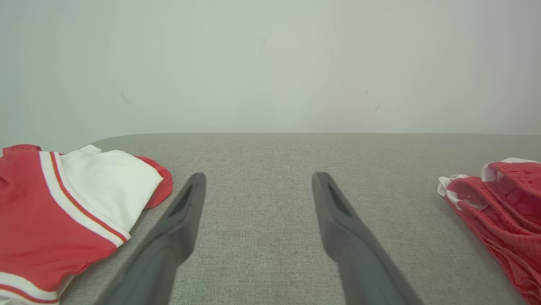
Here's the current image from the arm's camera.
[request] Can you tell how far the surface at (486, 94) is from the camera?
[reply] Roughly 25.1 in.
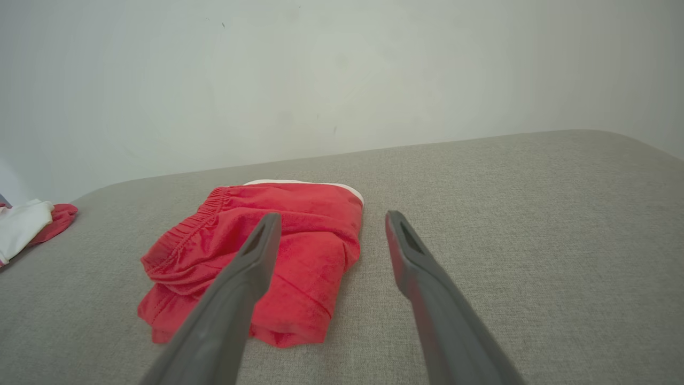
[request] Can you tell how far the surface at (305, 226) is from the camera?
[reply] Roughly 8.1 in.
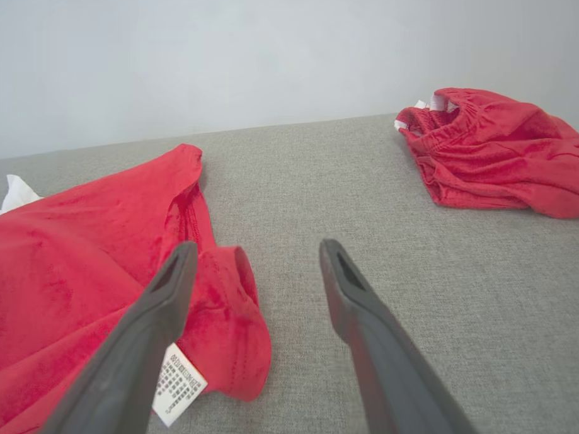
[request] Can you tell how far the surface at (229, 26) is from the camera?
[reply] Roughly 19.8 in.
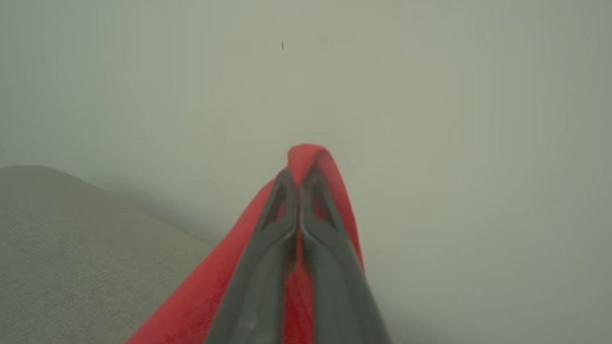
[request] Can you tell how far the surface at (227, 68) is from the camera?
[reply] Roughly 19.4 in.
